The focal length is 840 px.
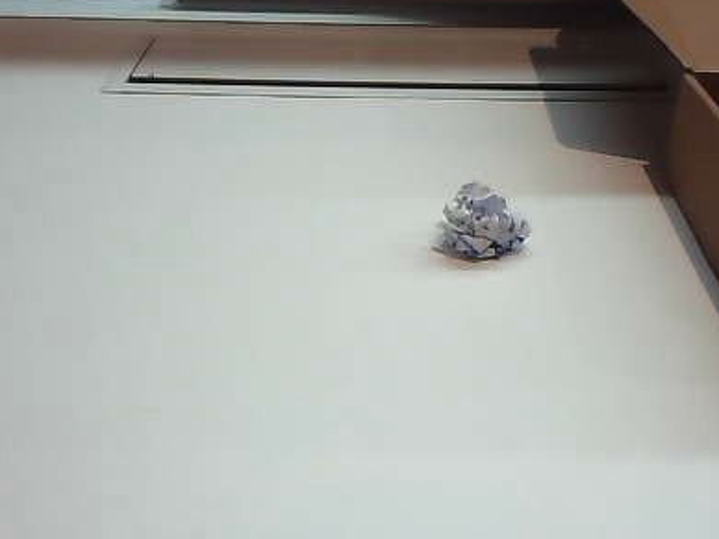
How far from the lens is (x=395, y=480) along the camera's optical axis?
286mm

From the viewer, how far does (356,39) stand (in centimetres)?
66.9

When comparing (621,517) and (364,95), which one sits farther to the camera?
(364,95)

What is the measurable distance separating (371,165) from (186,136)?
0.119 meters

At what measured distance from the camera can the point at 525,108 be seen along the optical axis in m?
0.555

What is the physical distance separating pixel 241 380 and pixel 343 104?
27.9 cm

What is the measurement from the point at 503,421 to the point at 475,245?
11.2 cm

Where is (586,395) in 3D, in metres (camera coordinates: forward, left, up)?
(0.321, -0.088, -0.049)

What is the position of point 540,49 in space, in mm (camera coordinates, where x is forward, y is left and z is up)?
(650, -139, 170)

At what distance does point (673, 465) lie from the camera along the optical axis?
11.44 inches

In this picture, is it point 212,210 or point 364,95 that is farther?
point 364,95

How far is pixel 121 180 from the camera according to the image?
47.1 centimetres

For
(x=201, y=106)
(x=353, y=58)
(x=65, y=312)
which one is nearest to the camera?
(x=65, y=312)

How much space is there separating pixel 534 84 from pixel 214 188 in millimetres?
255

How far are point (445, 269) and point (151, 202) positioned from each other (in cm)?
16.4

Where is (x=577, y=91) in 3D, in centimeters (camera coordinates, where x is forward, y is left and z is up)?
(58.1, -15.1, 12.3)

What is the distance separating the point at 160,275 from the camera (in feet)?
1.287

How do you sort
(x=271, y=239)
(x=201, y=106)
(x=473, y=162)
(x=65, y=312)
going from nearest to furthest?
(x=65, y=312)
(x=271, y=239)
(x=473, y=162)
(x=201, y=106)

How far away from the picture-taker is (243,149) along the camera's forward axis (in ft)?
1.651

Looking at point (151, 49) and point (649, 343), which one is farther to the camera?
point (151, 49)

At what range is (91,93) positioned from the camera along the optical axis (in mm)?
575

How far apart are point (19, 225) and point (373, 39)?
34.0 cm

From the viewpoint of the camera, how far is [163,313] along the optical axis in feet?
1.204
